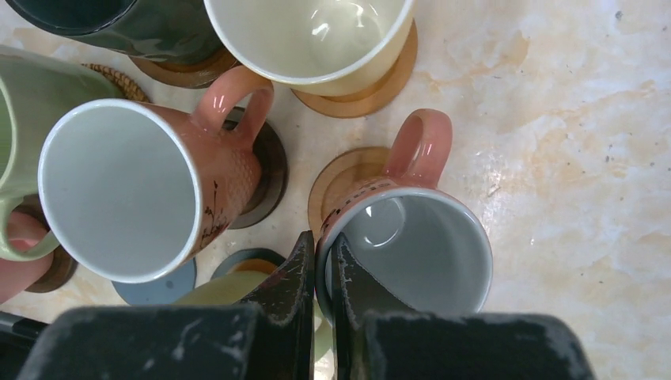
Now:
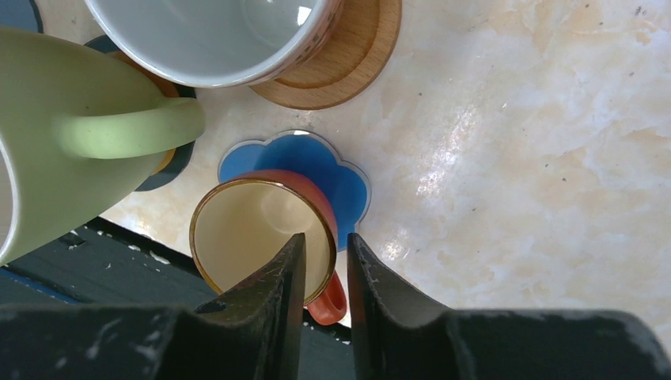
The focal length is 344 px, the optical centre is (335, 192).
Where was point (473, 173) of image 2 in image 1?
[525, 292]
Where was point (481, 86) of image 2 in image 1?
[510, 230]
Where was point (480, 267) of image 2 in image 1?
hidden
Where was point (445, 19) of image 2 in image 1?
[469, 193]
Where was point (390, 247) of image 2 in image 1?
hidden
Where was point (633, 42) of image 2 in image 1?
[613, 178]
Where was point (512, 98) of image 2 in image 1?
[536, 233]
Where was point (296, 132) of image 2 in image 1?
hidden
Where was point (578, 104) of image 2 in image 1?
[589, 226]
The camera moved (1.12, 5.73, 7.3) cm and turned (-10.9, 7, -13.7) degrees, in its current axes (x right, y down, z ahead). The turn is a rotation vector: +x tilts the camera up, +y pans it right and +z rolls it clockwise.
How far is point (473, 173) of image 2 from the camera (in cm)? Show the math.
Same point in image 1: (525, 292)
Lens distortion: small
Without the rotation = (525, 292) rotated by (10.9, -7, 13.7) degrees = (448, 254)
Shift in y = 254 - 173 = 81 px
Pixels from centre = 254 - 192 = 62 px
Depth = (focal length × move down - pixels from centre × move ahead) / shift = (344 × 5.73 - 62 × 7.3) / 81 = (1971.12 - 452.6) / 81 = 1518.52 / 81 = 18.7 cm
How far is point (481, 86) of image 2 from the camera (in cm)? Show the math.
Same point in image 1: (510, 230)
Lens distortion: small
Without the rotation = (510, 230) rotated by (10.9, -7, 13.7) degrees = (453, 198)
Shift in y = 198 - 86 = 112 px
Pixels from centre = 198 - 192 = 6 px
Depth = (focal length × move down - pixels from centre × move ahead) / shift = (344 × 5.73 - 6 × 7.3) / 112 = (1971.12 - 43.8) / 112 = 1927.32 / 112 = 17.2 cm
